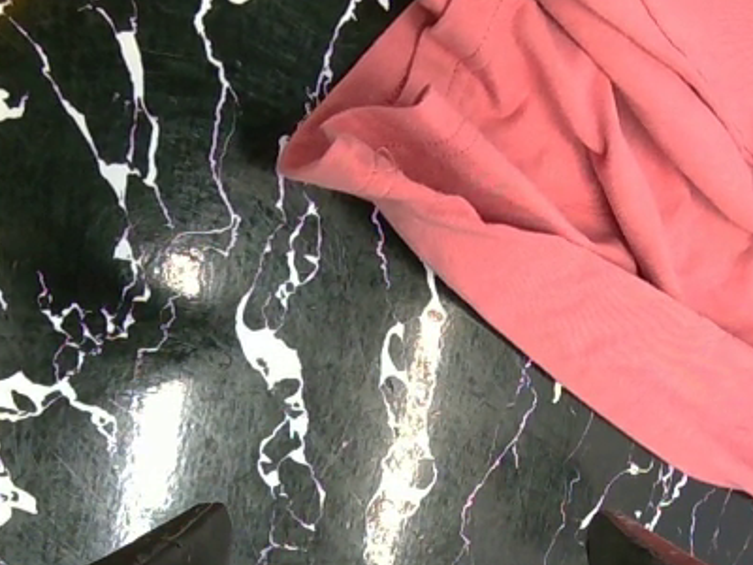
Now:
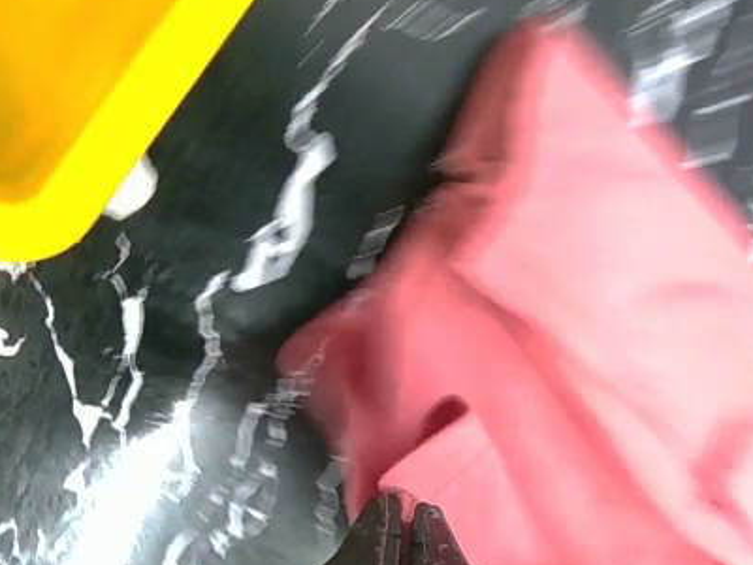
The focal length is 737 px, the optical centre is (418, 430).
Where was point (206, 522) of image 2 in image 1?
[260, 273]
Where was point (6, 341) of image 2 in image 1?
[9, 101]
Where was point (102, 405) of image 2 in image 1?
[127, 161]
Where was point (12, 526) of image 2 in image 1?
[75, 307]
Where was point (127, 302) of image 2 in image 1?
[120, 36]
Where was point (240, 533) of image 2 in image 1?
[296, 281]
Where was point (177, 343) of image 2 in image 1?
[186, 77]
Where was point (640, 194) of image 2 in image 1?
out of view
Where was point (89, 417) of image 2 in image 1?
[117, 176]
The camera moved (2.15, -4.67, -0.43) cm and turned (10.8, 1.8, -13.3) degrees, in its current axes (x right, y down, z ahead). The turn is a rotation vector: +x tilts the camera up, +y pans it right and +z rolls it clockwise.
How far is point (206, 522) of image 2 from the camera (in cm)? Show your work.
Match in image 1: (260, 273)
Lens distortion: small
Corrected for the turn = (260, 273) rotated by (-10.8, -1.8, 13.3) degrees = (264, 379)
Disparity in y = 379 - 522 = -143 px
Pixels from centre = 379 - 430 = -51 px
Depth = (focal length * move down - pixels from centre * move ahead) / disparity = (737 * (-4.67) - (-51) * (-0.43)) / (-143) = (-3441.79 - 21.93) / (-143) = -3463.72 / (-143) = 24.2 cm
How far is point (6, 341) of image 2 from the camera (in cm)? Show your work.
Match in image 1: (9, 101)
Lens distortion: small
Corrected for the turn = (9, 101) rotated by (-10.8, -1.8, 13.3) degrees = (77, 171)
Disparity in y = 171 - 341 = -170 px
Pixels from centre = 171 - 430 = -259 px
Depth = (focal length * move down - pixels from centre * move ahead) / disparity = (737 * (-4.67) - (-259) * (-0.43)) / (-170) = (-3441.79 - 111.37) / (-170) = -3553.16 / (-170) = 20.9 cm
